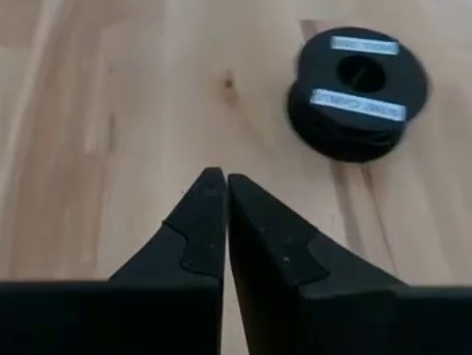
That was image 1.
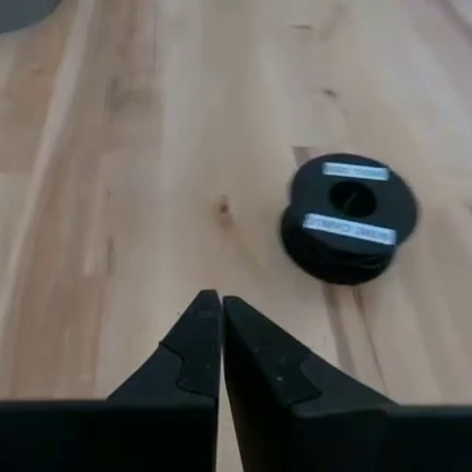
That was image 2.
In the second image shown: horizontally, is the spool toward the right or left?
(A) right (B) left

A

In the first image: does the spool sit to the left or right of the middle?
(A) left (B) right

B

